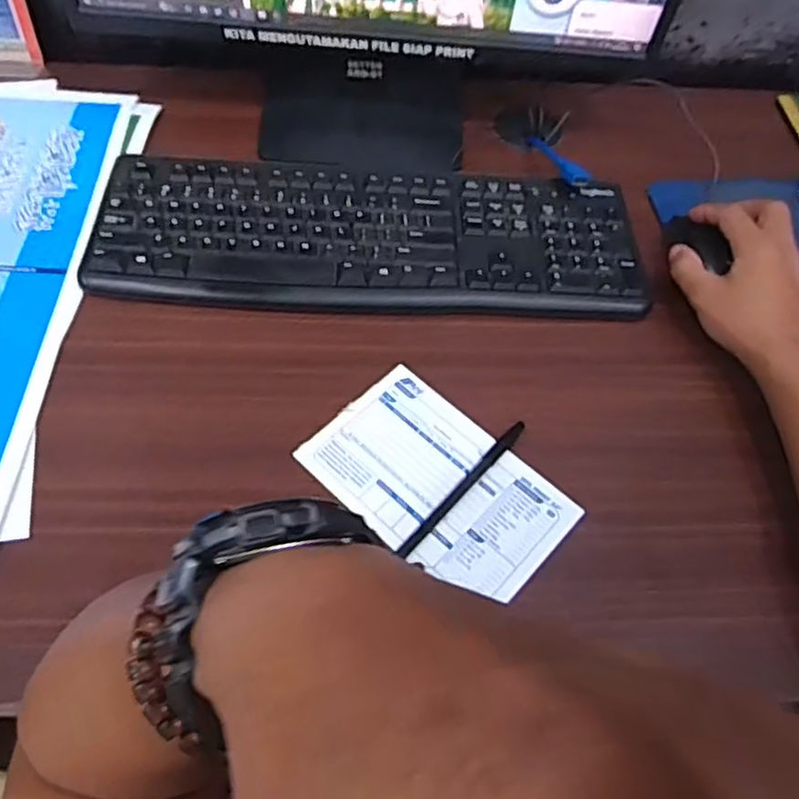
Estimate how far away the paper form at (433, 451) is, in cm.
43.4
